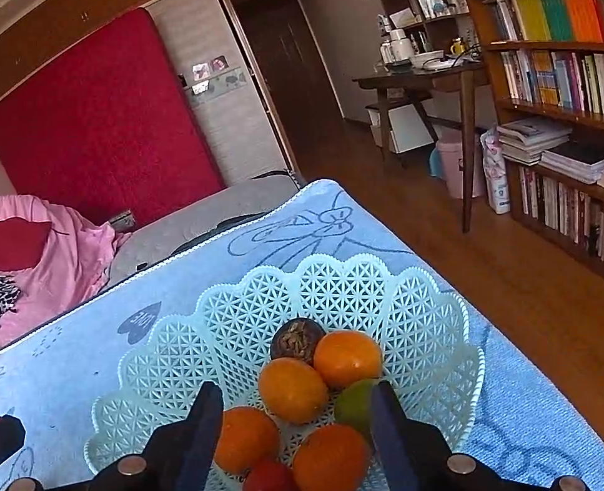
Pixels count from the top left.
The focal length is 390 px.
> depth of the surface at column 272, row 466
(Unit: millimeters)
approximately 161 millimeters
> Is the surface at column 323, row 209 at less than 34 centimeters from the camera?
no
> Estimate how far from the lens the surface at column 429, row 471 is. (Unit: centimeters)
approximately 7.0 centimeters
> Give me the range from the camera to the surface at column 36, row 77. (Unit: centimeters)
approximately 250.0 centimeters
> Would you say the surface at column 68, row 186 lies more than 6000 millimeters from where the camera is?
no
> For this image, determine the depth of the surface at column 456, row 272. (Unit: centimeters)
approximately 146.1 centimeters
